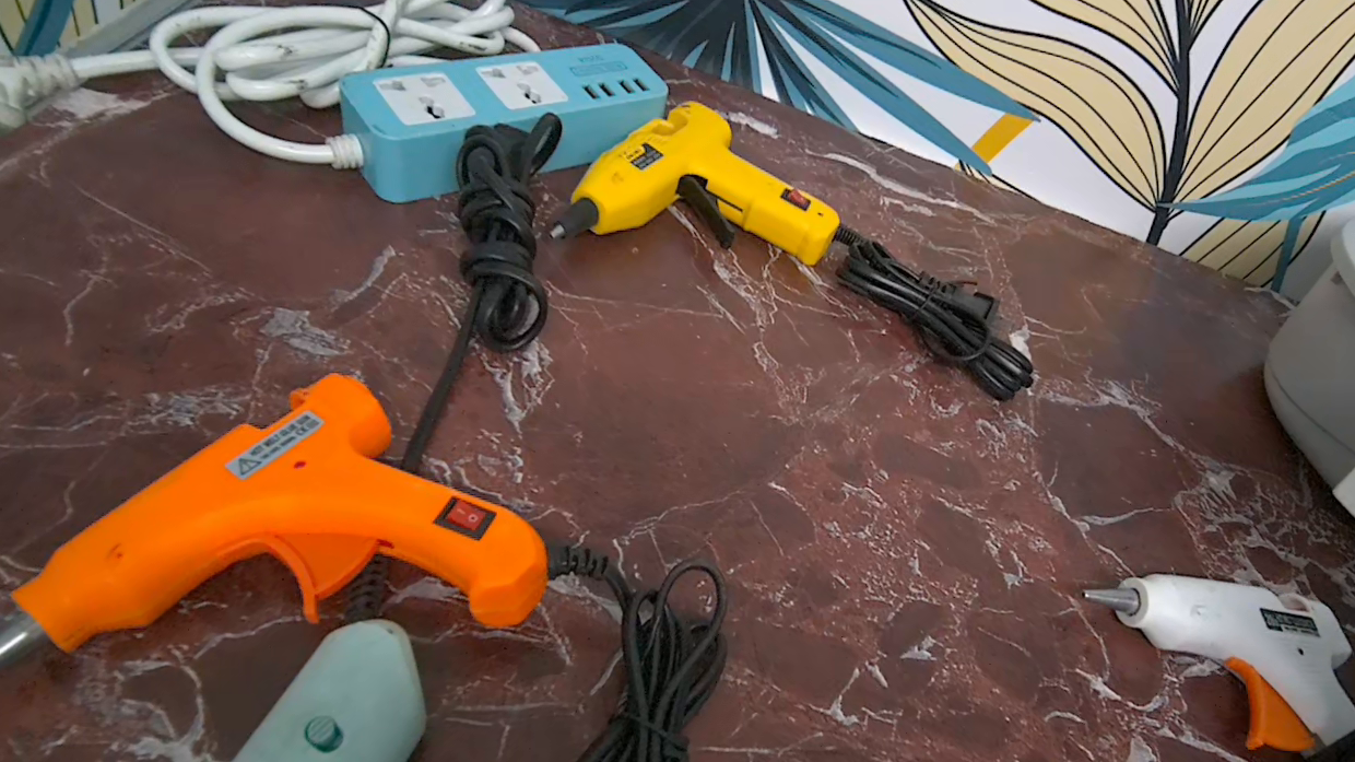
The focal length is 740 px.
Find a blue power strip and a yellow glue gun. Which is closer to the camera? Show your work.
Blue power strip: at (409, 109), depth ≈ 32.8 cm
Yellow glue gun: at (679, 160), depth ≈ 37.3 cm
Depths: 32.8 < 37.3
Closer: blue power strip
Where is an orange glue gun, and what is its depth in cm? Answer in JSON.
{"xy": [293, 492], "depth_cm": 21.7}
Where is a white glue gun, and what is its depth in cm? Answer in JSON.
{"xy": [1276, 639], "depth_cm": 30.7}
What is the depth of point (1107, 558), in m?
0.337
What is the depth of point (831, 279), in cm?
39.8
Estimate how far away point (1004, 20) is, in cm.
47.5
